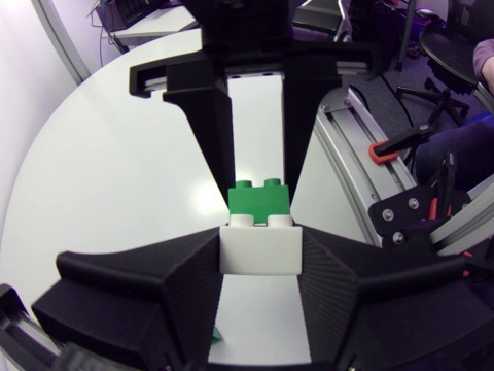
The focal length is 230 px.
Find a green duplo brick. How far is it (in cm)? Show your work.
Pixel: (261, 201)
Opposite edges: (228, 203), (288, 199)
Span in the image = sqrt((288 - 228)^2 + (203 - 199)^2) = 60 px
True span ≈ 3.2 cm
Distance = focal length * true span / span in the image = 230 * 3.2 / 60 = 12.3 cm
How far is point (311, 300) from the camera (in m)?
0.070
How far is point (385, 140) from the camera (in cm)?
29.0
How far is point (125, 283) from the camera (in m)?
0.036
